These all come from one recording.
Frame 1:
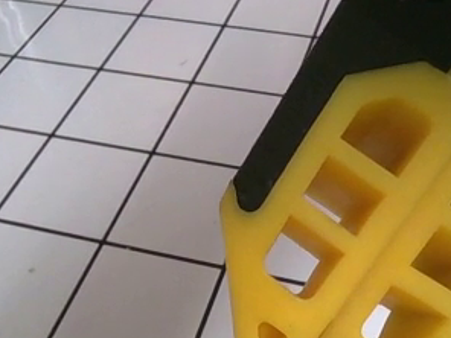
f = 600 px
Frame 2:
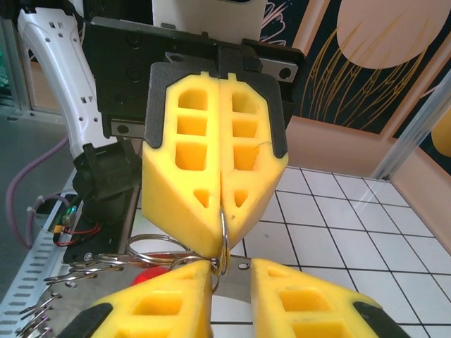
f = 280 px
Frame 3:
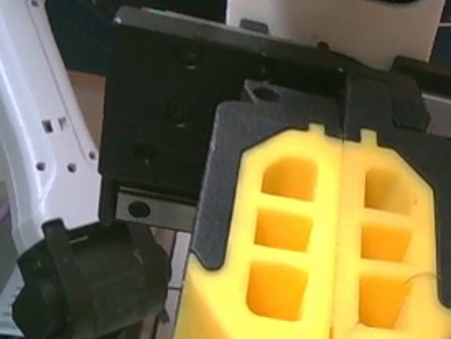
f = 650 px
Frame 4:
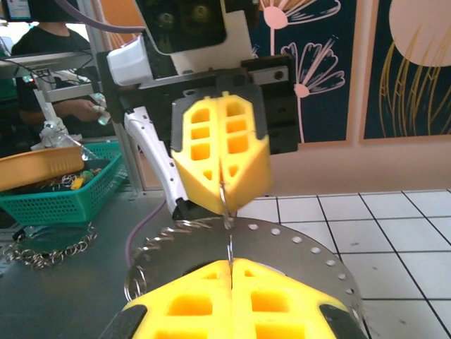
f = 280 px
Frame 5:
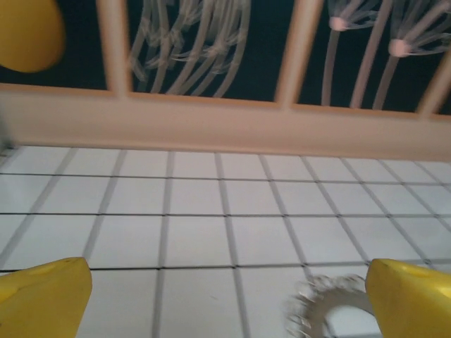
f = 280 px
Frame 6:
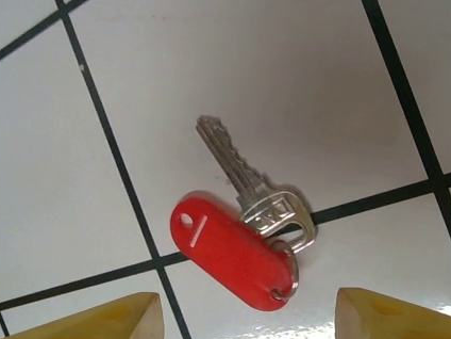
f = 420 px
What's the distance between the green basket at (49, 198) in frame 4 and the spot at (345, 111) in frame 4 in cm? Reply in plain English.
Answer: About 73.4 centimeters, straight-line.
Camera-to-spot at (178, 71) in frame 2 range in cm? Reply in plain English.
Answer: That's 10.4 centimeters.
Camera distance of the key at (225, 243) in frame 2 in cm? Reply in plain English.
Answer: The camera is 8.3 centimeters from the key at (225, 243) in frame 2.
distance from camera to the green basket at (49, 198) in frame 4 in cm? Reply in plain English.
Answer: About 64.2 centimeters from the camera.
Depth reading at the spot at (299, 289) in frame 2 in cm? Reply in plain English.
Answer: Maybe 7.0 centimeters.
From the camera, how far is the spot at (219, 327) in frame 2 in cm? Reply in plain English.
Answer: The camera is 38.4 centimeters from the spot at (219, 327) in frame 2.
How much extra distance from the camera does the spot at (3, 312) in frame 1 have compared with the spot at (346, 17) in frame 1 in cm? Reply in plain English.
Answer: It's 35.1 centimeters farther away.
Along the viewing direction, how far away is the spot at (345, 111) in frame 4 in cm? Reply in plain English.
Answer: 67.7 centimeters, roughly.
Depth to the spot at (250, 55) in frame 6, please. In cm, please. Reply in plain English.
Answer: Somewhere near 12.9 centimeters.
